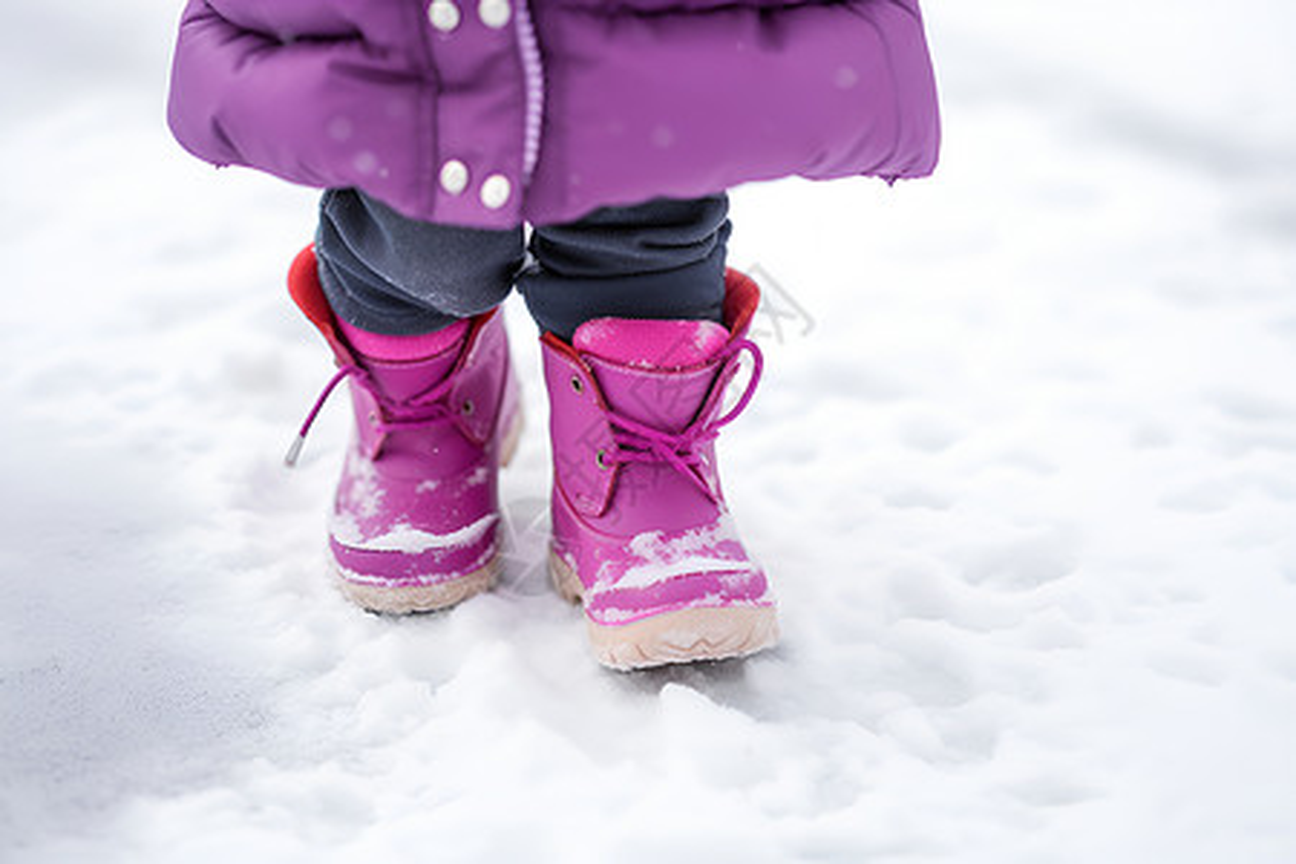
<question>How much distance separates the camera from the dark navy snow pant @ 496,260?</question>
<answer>80.0 centimeters</answer>
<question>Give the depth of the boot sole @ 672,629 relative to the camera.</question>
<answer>78.5 centimeters</answer>
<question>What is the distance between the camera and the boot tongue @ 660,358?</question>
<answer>79.2 centimeters</answer>
